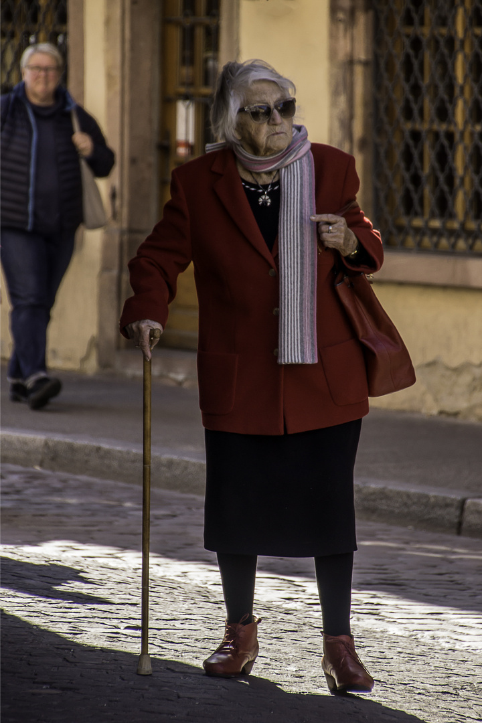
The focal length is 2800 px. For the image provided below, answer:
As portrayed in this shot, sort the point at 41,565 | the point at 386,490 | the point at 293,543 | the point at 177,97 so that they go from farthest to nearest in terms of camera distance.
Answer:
the point at 177,97
the point at 386,490
the point at 41,565
the point at 293,543

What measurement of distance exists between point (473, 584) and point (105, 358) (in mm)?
10780

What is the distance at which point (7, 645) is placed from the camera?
28.7ft

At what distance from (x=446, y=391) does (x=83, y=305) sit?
4492 mm

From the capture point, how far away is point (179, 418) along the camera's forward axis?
58.4ft

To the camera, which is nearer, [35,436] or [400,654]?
[400,654]

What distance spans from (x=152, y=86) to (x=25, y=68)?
3699 mm

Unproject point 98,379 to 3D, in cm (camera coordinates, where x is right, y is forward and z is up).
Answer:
(-108, 2125, -14)

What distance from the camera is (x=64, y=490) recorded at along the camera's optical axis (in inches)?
575

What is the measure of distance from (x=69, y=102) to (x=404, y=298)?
8.34ft

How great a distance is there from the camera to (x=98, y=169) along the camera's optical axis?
18062 millimetres

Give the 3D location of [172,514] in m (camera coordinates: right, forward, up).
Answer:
(-0.33, 13.56, -0.74)

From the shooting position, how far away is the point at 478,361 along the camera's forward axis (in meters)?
17.8

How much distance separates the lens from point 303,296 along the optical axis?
811cm

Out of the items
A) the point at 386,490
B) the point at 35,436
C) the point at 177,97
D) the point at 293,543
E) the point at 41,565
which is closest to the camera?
the point at 293,543

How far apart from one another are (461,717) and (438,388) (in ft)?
34.2

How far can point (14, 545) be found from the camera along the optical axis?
38.5 ft

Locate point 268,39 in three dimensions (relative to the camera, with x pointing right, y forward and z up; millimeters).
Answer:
(190, 19594, 2253)

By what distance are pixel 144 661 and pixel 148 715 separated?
0.64 m

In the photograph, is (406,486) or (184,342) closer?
(406,486)

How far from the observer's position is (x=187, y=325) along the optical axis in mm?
21453

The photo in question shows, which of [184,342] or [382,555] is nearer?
[382,555]

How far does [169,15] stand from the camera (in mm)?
21328
